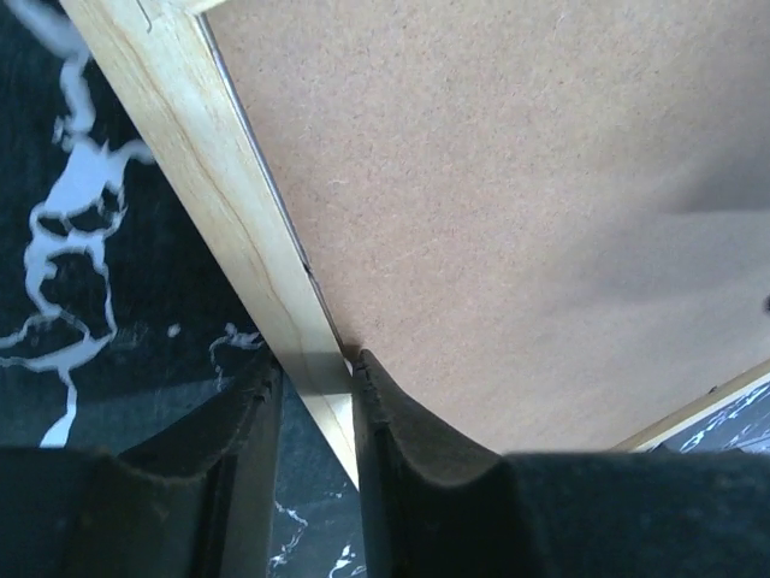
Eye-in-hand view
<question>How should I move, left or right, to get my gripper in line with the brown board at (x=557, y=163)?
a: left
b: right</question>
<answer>b</answer>
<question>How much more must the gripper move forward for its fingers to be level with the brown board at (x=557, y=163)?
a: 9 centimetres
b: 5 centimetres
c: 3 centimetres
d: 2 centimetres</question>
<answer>c</answer>
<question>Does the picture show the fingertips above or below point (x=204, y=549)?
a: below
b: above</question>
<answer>b</answer>
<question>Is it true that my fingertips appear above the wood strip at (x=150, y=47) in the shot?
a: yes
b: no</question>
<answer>b</answer>
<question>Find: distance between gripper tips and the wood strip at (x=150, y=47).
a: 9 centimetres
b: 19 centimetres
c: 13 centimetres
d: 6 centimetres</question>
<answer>a</answer>
